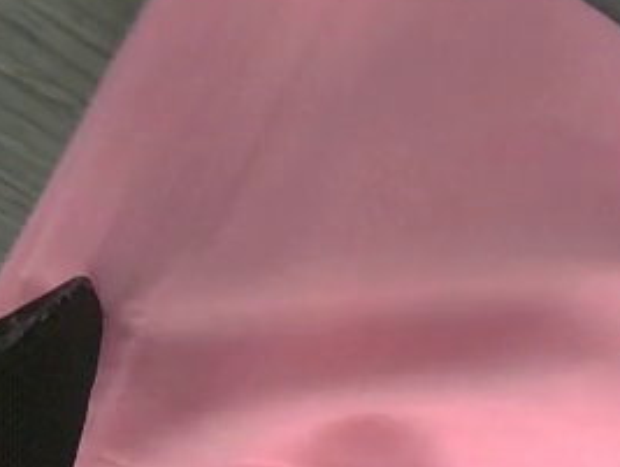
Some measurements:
I need to know if the point at (235, 326) is closer than 36 cm to the camera. Answer yes or no.
Yes
From the camera, how far is the point at (256, 212)?
Approximately 15.8 cm
I want to know how far the point at (66, 361) is from the camera.
Approximately 13.6 cm
Estimate the distance between the camera and the point at (414, 26).
Approximately 14.6 cm
how far the point at (419, 275) from the point at (24, 31)
Approximately 7.7 cm
